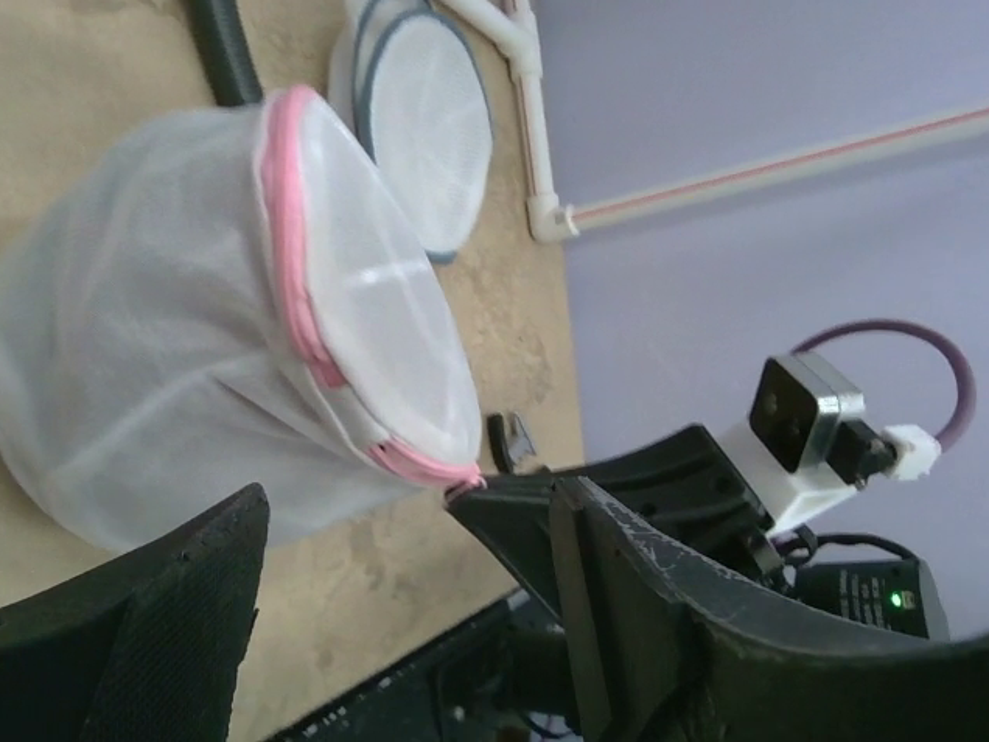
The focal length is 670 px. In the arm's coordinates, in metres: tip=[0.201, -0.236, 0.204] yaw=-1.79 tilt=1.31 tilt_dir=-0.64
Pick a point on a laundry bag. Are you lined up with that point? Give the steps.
Laundry bag: pixel (190, 344)
Where the gripper would land if it went straight down: (68, 508)
Offset right in the picture ≈ 0.004 m
Offset up in the picture ≈ 0.050 m
Picture right, in the arm's axes = (cos(yaw), sin(yaw)) = (cos(-1.79), sin(-1.79)) = (-0.217, -0.976)
Picture up, in the arm's axes = (-sin(yaw), cos(yaw)) = (0.976, -0.217)
Move = offset right * picture right + offset up * picture up = 0.004 * (-0.217, -0.976) + 0.050 * (0.976, -0.217) = (0.048, -0.015) m
New position = tip + move = (0.201, -0.236) + (0.048, -0.015) = (0.249, -0.251) m
Distance to move = sqrt(0.048^2 + (-0.015)^2) = 0.050 m
Lined up (within 0.02 m)? 0.050 >= 0.02, so no
